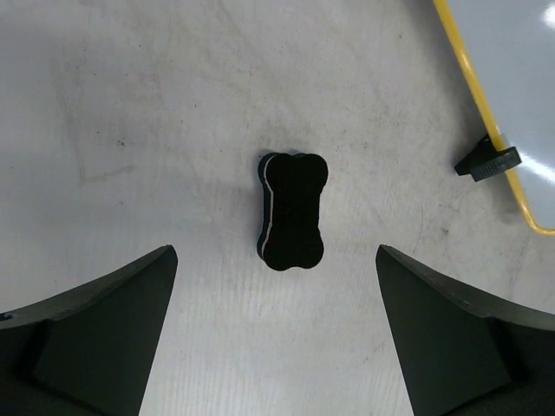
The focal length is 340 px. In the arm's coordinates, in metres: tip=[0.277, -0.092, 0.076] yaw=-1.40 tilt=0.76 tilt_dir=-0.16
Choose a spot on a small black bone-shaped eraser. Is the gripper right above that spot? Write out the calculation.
Small black bone-shaped eraser: pixel (293, 212)
Where the gripper would land: (245, 223)
Error right in the picture ≈ 0.026 m
Error up in the picture ≈ 0.009 m
Picture right, in the arm's axes = (cos(yaw), sin(yaw)) = (cos(-1.40), sin(-1.40)) = (0.170, -0.985)
Picture up, in the arm's axes = (-sin(yaw), cos(yaw)) = (0.985, 0.170)
Move = error right * picture right + error up * picture up = 0.026 * (0.170, -0.985) + 0.009 * (0.985, 0.170) = (0.013, -0.024) m
Target = tip + move = (0.277, -0.092) + (0.013, -0.024) = (0.290, -0.116) m
Length of the move = sqrt(0.013^2 + (-0.024)^2) = 0.027 m
Lined up (within 0.02 m)? 0.027 >= 0.02, so no
